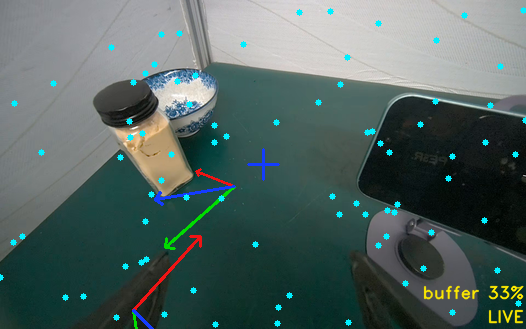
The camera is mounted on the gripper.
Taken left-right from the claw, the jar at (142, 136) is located ten centimetres to the left.
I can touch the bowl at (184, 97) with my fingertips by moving twelve centimetres to the left, four centimetres up and twenty-five centimetres forward.
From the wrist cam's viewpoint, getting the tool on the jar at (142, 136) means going up.
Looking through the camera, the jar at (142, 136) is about sixteen centimetres away.
